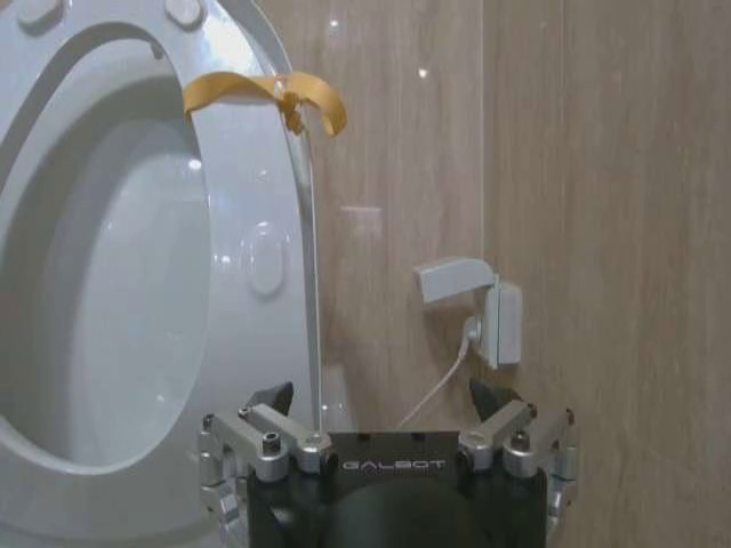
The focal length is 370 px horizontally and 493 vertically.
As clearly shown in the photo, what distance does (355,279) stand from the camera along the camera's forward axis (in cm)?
62.3

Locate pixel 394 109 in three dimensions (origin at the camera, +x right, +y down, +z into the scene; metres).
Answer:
(0.040, -0.217, 0.631)

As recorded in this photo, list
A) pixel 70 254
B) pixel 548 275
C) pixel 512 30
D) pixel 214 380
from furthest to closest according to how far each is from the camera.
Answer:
1. pixel 512 30
2. pixel 548 275
3. pixel 70 254
4. pixel 214 380

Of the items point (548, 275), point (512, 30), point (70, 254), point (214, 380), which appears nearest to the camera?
point (214, 380)

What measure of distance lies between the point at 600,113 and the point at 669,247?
0.14 m

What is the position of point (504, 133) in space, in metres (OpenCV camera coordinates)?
(0.219, -0.179, 0.604)

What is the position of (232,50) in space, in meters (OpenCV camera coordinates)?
(-0.128, -0.157, 0.335)

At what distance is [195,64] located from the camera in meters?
0.33

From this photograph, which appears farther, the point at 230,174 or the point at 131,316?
the point at 131,316

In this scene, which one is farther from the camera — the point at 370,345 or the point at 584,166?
the point at 370,345

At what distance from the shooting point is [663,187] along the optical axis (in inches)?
12.10

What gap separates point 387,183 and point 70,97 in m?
0.42

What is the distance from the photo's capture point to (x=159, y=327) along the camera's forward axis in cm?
37.8

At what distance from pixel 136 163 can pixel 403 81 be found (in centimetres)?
42.5

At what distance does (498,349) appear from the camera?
0.56 metres

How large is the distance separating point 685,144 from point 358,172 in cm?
43.8

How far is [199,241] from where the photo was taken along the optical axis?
389 millimetres

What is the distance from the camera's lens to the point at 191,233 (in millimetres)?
390

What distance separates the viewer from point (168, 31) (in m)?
0.34

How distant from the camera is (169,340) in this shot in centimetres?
37.7

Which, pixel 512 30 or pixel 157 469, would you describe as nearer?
pixel 157 469

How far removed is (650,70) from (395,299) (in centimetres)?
40.1

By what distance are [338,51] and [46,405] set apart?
547mm
